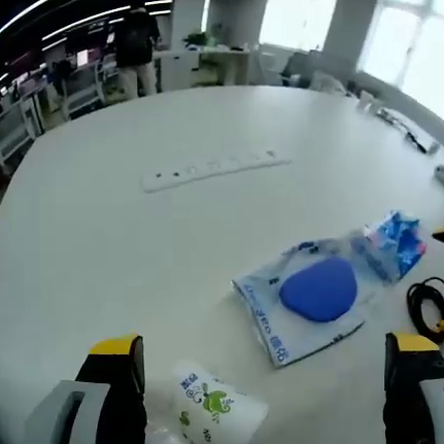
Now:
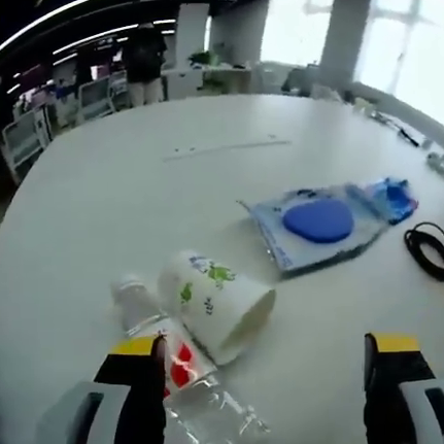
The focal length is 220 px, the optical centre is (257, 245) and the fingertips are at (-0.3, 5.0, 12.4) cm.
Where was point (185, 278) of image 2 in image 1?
[181, 405]
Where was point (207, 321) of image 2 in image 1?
out of view
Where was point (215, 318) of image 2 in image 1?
out of view
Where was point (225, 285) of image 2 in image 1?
[221, 419]
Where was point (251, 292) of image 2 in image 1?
[248, 425]
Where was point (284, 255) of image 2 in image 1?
[280, 346]
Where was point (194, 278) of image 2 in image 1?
[189, 407]
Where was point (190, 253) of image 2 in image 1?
[181, 372]
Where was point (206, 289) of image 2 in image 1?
[203, 421]
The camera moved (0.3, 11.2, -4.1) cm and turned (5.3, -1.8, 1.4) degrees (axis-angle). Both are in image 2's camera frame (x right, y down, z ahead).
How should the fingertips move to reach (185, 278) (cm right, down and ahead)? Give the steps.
In image 1: (181, 405)
Lens distortion: too large to triangulate
Depth by eye: about 15.7 cm
Right of the camera: about -5.4 cm
Down from the camera: about 2.5 cm
From the fingertips = (right, down, depth) - fingertips = (-5.4, 2.5, 15.7) - (-0.3, 5.0, 12.4) = (-5.1, -2.5, 3.3) cm
Between the fingers? no
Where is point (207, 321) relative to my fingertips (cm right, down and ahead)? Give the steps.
In image 1: out of view, so can't triangulate
Depth by eye: about 14.1 cm
Right of the camera: about -3.4 cm
Down from the camera: about 5.2 cm
From the fingertips = (right, down, depth) - fingertips = (-3.4, 5.2, 14.1) - (-0.3, 5.0, 12.4) = (-3.1, 0.2, 1.7) cm
Between the fingers? no
